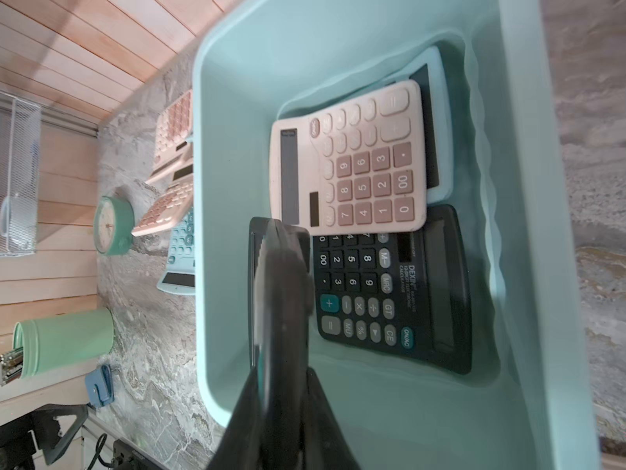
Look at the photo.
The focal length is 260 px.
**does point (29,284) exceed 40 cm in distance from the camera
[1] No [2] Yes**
[2]

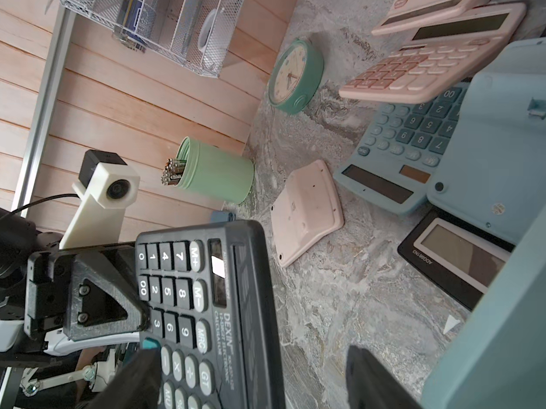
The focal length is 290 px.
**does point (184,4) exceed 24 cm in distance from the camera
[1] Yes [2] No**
[1]

